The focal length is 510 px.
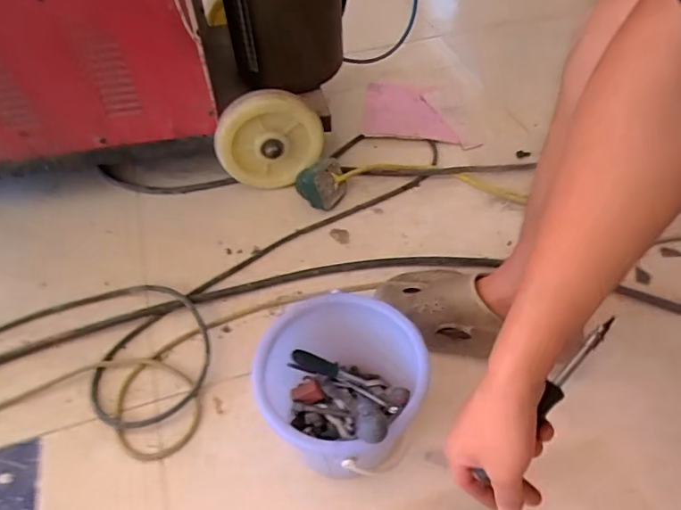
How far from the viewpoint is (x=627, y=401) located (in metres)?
0.695

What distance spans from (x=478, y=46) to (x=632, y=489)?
3.619 ft

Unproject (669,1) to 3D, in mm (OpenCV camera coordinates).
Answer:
(160, -123, 249)

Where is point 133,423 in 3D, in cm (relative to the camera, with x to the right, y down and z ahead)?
(-27.9, 22.8, 69.1)

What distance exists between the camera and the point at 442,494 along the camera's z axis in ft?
2.075

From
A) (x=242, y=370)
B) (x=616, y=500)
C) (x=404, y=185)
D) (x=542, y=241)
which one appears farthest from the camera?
(x=404, y=185)

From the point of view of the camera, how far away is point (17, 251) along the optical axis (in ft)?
2.867

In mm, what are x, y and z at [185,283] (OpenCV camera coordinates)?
(-260, 47, 858)

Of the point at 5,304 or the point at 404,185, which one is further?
the point at 404,185

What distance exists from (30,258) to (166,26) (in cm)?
44.9

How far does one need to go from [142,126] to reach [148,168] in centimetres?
13.2

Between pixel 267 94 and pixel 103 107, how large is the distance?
266 millimetres

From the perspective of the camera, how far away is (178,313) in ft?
2.616

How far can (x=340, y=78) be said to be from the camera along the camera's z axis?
47.22 inches

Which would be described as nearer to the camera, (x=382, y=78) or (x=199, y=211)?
(x=199, y=211)

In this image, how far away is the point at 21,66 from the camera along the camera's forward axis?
0.758 meters

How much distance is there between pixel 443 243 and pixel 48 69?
67.9 centimetres

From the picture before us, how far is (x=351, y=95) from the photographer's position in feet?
4.055

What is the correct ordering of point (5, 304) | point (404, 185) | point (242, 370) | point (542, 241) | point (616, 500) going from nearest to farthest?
point (542, 241) → point (616, 500) → point (242, 370) → point (5, 304) → point (404, 185)

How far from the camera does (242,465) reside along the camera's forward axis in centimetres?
65.4

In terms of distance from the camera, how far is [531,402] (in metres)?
0.362

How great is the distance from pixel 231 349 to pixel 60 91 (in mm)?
485
